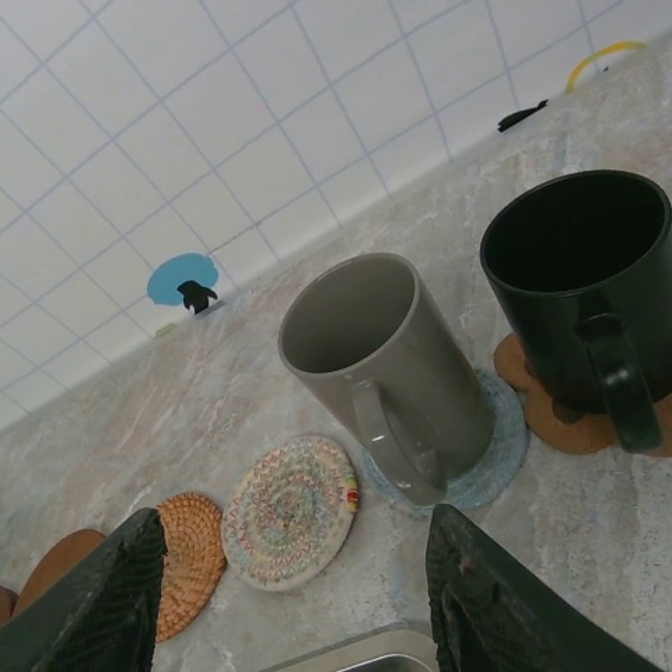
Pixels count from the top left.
Reading the image line by line, starting at the top like a page of text, which of the grey mug at (392, 378) or the black mug at (581, 252) comes later? The grey mug.
Suppose a straight sweep across the picture passes the black mug at (581, 252) and then the grey mug at (392, 378). Does it end on the right or left side? Left.
If you stood beside the camera facing the same way as the lens, which side is the black mug at (581, 252) on, right or left? Right.
